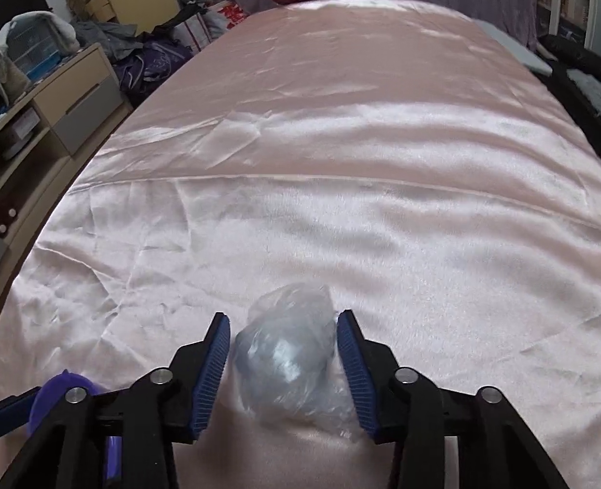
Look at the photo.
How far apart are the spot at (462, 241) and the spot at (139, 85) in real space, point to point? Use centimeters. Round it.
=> They're about 167 cm apart.
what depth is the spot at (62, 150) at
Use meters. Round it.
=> 1.00 m or so.
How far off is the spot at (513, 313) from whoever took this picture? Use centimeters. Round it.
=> That's 11 cm.
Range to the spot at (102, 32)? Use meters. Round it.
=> Roughly 1.05 m.
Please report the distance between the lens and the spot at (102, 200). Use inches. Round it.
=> Estimated at 8 in.
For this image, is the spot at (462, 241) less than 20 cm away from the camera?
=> yes
